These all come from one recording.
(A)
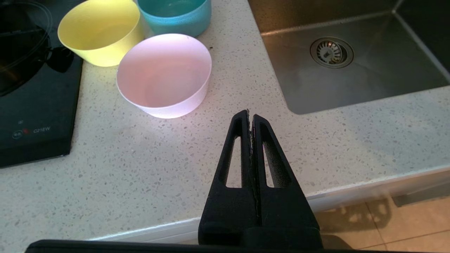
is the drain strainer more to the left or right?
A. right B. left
A. right
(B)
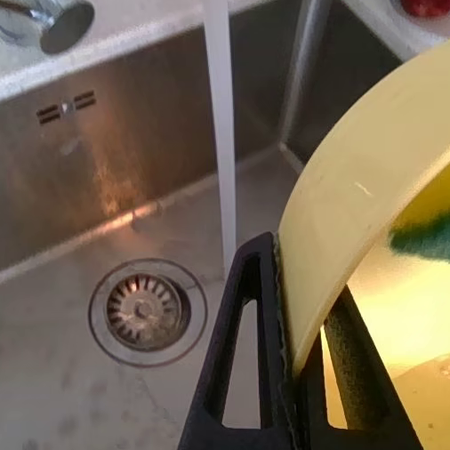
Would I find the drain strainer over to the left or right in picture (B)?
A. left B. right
A. left
